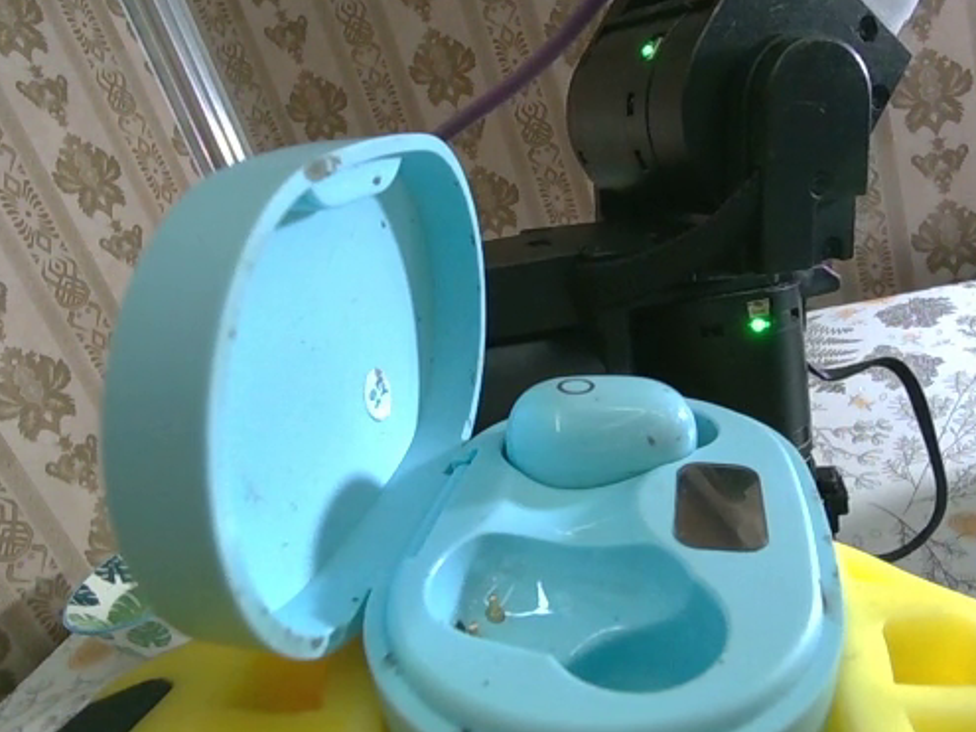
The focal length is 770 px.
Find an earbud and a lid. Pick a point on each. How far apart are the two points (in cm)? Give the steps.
Earbud: pixel (602, 429), depth ≈ 9.0 cm
Lid: pixel (294, 350), depth ≈ 8.4 cm
Gap across the image ≈ 3.5 cm
Depth gap = 9.0 − 8.4 = 0.6 cm
Straight-line distance = √(gap across the image² + depth gap²) = √(3.5² + 0.6²) = 3.6 cm
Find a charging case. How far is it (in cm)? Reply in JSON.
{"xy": [637, 626], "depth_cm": 7.1}
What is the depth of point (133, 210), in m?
0.69
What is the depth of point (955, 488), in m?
0.43
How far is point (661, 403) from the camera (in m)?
0.09
